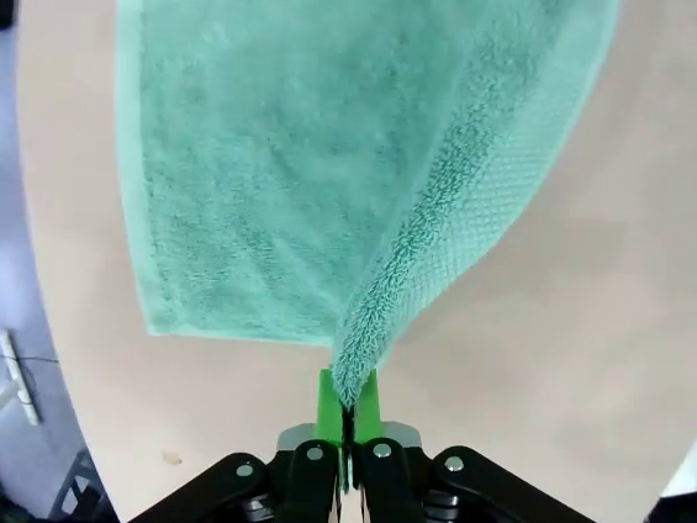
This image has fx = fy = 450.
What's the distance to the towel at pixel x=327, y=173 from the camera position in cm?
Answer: about 25.5 cm
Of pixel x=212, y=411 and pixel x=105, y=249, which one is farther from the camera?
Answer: pixel x=212, y=411
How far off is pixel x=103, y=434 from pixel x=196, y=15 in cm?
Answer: about 36.8 cm
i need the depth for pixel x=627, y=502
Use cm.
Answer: about 34.5 cm
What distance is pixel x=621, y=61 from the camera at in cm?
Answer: about 21.4 cm
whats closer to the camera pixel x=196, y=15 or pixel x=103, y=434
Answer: pixel x=196, y=15
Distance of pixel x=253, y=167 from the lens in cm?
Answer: about 25.7 cm
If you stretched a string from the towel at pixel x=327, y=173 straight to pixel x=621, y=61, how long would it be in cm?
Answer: about 19.3 cm
